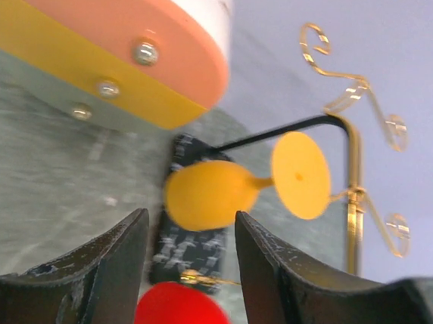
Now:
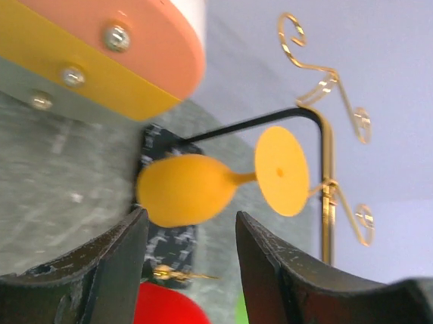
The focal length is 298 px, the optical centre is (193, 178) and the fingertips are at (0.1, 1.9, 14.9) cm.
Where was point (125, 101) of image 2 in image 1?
[155, 111]
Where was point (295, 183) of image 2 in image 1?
[315, 188]
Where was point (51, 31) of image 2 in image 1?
[88, 49]
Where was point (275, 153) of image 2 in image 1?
[293, 157]
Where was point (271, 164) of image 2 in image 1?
[289, 168]
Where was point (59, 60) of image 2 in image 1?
[95, 75]
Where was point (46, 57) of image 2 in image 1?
[85, 72]
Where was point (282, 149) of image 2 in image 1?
[301, 154]
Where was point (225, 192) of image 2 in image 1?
[247, 197]
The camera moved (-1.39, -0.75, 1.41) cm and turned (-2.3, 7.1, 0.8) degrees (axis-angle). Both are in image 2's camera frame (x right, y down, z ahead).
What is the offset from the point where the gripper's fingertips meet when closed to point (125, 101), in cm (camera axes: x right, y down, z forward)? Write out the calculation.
Same point in image 1: (155, 111)
Lens distortion: small, but the point shifts too little to triangulate reliably
Estimated depth ≈ 33.2 cm
Right of the camera ≈ -7.7 cm
Down from the camera ≈ -8.7 cm
Offset = (right, down, depth) - fingertips = (-7.7, -8.7, 33.2) - (0.1, 1.9, 14.9) = (-7.8, -10.6, 18.3) cm
Between the fingers? no
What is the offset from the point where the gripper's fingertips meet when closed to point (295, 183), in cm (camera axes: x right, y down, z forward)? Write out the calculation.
Same point in image 1: (315, 188)
Lens distortion: small
With the camera's turn undone = (315, 188) rotated by (2.3, -7.1, -0.8) degrees = (274, 174)
Parallax in x = 274 - 295 = -21 px
Pixels from centre = 274 - 193 = 81 px
Depth = (focal length * move right - pixels from centre * move ahead) / parallax = (298 * (-1.39) - 81 * 1.41) / (-21) = (-414.22 - 114.21) / (-21) = -528.43 / (-21) = 25.2 cm
Right of the camera = (x - centre x) * depth / focal length = (295 - 193) * 25.2 / 298 = 8.6 cm
Down from the camera = (y - centre y) * depth / focal length = (183 - 178) * 25.2 / 298 = 0.4 cm
Offset = (right, down, depth) - fingertips = (8.6, 0.4, 25.2) - (0.1, 1.9, 14.9) = (8.5, -1.5, 10.3) cm
Between the fingers? no
